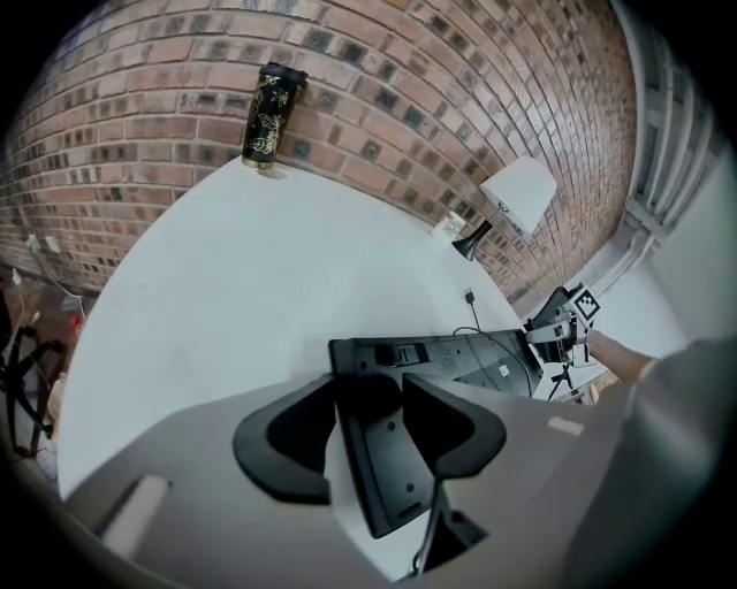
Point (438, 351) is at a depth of 13 cm.
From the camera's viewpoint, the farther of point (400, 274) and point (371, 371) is point (400, 274).
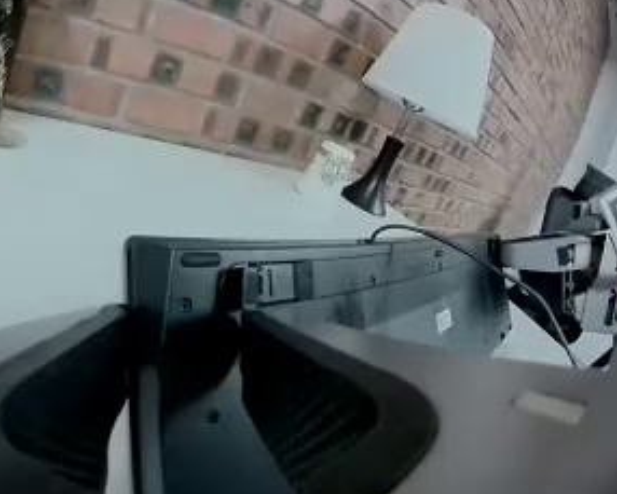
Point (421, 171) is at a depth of 94 cm.
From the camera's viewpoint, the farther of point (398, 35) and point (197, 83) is point (398, 35).
